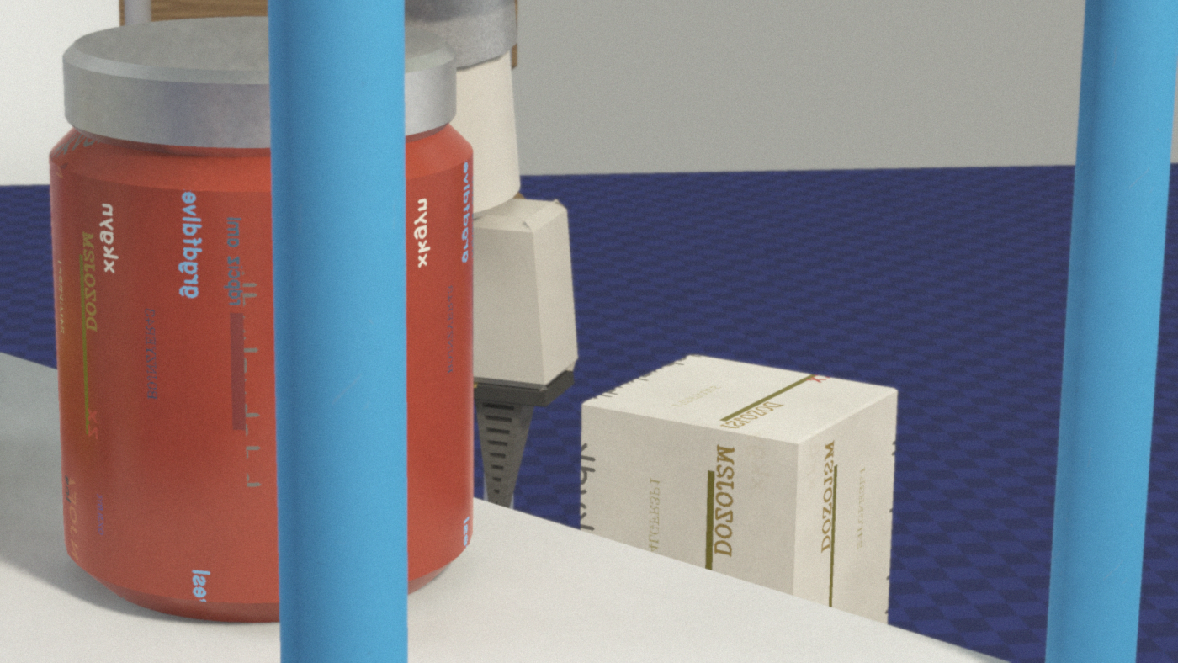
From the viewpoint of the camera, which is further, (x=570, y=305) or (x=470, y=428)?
(x=570, y=305)

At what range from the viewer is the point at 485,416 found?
91.7cm

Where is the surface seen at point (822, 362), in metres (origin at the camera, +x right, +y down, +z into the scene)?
(0.348, 0.046, 3.895)

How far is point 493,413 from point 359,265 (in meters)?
0.63

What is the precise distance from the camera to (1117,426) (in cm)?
42.6

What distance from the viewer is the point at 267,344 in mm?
451

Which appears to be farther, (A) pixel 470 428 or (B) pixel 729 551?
(B) pixel 729 551

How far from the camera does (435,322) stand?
1.537ft

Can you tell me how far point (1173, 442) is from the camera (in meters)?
3.52

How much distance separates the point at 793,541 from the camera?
0.76 metres

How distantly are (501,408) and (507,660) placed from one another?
1.510 feet

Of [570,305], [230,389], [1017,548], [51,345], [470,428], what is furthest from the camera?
[51,345]

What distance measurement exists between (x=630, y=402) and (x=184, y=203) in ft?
1.17

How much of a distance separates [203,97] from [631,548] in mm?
130

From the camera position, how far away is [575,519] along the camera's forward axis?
3177 mm

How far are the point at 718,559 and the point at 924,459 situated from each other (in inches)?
105.70

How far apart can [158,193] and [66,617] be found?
3.23 inches

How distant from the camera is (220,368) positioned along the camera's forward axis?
1.482 feet

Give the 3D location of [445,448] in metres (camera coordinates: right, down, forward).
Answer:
(-0.026, 0.021, 0.477)

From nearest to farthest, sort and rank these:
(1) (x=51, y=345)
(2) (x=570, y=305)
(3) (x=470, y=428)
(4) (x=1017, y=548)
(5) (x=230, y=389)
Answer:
(5) (x=230, y=389)
(3) (x=470, y=428)
(2) (x=570, y=305)
(4) (x=1017, y=548)
(1) (x=51, y=345)

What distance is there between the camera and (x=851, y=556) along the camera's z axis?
799mm

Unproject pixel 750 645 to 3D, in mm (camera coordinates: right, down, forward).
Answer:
(29, 56, 462)
